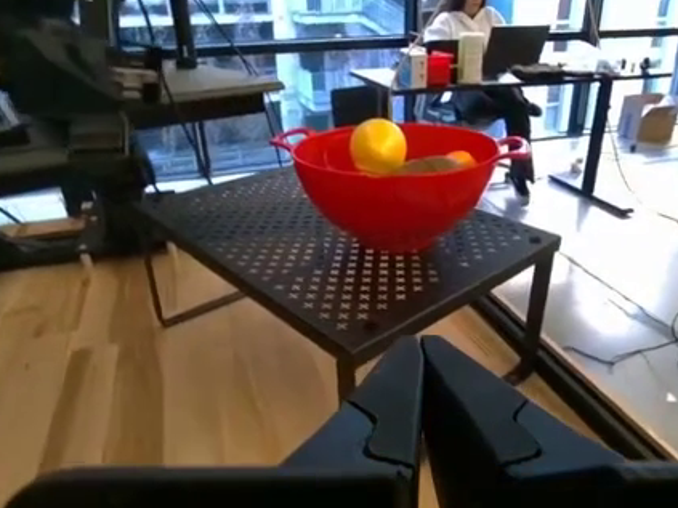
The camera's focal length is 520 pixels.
Looking at this photo, what's the depth of the person located at (467, 18) (meters)? -> 2.56 meters
camera to point (571, 197) distance pls
In meters, please. -> 3.22 meters
Give me the range from the camera to point (258, 451). In meters, please. -> 0.40 meters
